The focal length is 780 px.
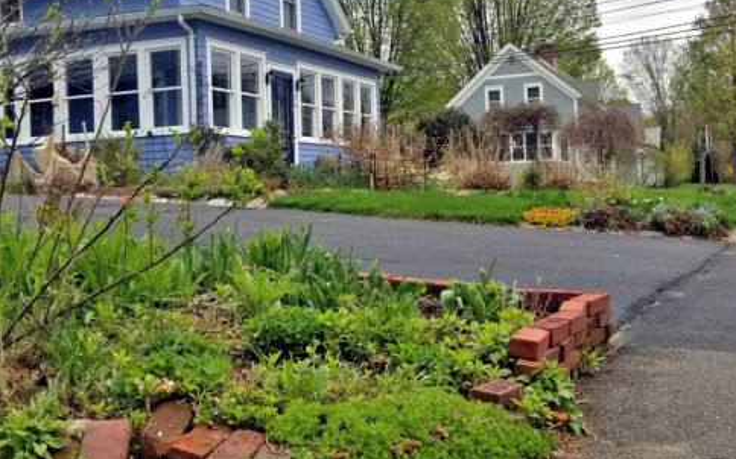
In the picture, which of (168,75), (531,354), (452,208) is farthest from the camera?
(168,75)

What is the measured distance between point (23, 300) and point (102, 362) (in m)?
0.64

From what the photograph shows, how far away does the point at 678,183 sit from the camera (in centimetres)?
3331

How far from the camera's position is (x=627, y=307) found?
19.1 feet

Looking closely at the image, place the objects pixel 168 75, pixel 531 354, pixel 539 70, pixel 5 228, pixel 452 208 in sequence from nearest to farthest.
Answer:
pixel 531 354 → pixel 5 228 → pixel 452 208 → pixel 168 75 → pixel 539 70

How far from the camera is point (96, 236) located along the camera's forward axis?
3.45 metres

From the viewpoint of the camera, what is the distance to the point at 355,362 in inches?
144

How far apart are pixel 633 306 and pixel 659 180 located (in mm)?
27753

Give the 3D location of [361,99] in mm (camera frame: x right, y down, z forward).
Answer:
(-182, -3772, 22494)

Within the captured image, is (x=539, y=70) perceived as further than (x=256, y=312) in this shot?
Yes

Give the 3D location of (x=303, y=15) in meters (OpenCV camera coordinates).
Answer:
(-1.75, -5.86, 21.30)

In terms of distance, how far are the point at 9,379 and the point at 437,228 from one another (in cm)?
794

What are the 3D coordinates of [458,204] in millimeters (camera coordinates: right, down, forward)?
(1498, -416, 12740)

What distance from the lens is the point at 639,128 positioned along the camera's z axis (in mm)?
32267

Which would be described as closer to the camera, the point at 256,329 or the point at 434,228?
the point at 256,329

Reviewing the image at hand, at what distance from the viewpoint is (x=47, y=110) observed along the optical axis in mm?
17743

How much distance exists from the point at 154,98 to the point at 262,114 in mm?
2420

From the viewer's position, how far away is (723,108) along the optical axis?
128ft

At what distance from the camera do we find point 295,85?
757 inches

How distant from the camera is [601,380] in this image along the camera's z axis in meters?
4.06

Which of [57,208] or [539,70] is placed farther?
[539,70]

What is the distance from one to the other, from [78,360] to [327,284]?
4.82 ft

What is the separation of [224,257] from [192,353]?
1.37m
